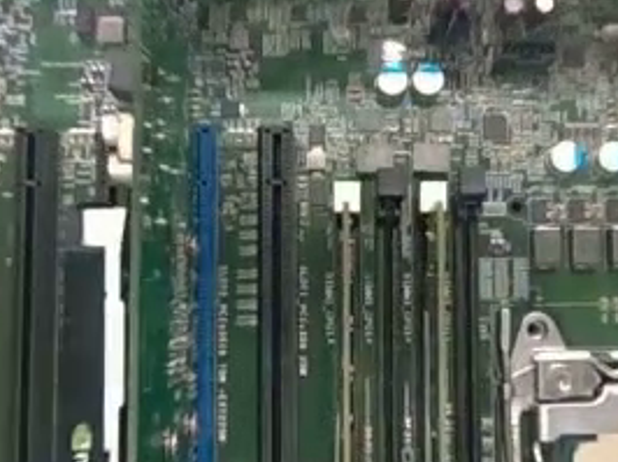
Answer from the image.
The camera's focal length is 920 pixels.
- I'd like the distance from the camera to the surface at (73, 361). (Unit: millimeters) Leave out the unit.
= 175
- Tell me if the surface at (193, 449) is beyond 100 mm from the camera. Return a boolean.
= True
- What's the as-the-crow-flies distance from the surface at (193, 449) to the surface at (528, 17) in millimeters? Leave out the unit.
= 138
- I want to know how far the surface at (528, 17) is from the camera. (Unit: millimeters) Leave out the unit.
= 237
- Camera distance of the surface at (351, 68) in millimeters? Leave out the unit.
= 244
